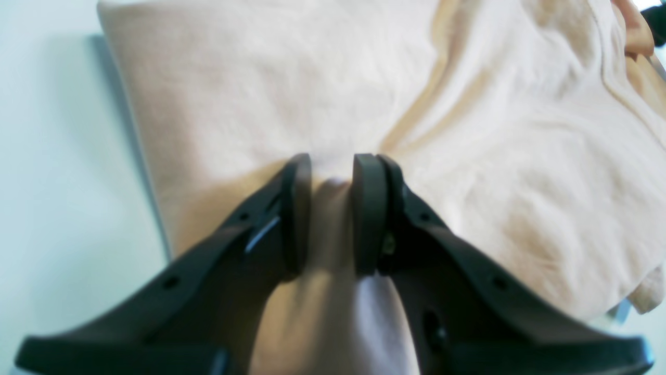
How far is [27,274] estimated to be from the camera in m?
0.091

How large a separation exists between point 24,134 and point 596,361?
0.547ft

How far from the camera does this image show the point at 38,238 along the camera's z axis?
9.5 cm

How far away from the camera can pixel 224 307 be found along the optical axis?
6.7 cm

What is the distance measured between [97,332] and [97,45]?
121mm

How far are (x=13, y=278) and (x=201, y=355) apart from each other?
9.9 cm

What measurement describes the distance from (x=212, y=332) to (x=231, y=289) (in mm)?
11

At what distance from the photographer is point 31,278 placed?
0.092 m

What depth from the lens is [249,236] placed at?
76 millimetres

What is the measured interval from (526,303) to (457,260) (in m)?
0.015

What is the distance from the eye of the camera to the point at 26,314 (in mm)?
89

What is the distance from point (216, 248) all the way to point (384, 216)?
0.159 ft

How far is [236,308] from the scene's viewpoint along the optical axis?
2.85 inches

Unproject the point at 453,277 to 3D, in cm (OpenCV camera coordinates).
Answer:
(2.7, 2.0, 6.6)

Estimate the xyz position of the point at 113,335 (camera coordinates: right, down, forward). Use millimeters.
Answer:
(-37, 24, 46)

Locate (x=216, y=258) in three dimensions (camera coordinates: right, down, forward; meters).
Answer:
(-0.028, 0.016, 0.064)

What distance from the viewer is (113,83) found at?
0.366 ft

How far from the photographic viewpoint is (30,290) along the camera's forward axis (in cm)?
9.1
